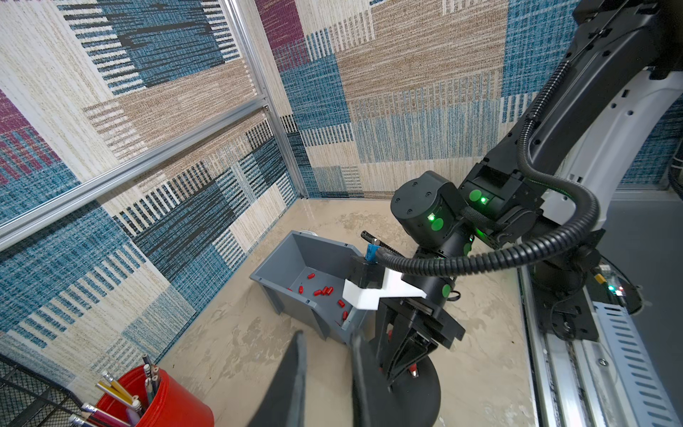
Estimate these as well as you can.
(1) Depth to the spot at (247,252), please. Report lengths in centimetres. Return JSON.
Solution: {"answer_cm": 81.5}
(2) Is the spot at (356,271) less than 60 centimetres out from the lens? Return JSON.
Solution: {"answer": true}
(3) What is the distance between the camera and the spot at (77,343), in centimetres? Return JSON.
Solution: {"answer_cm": 46.7}
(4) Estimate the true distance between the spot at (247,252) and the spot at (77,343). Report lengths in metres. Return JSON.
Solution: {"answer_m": 0.421}
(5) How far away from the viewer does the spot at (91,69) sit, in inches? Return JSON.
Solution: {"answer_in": 18.5}
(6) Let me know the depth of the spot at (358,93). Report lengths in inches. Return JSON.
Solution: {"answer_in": 27.8}
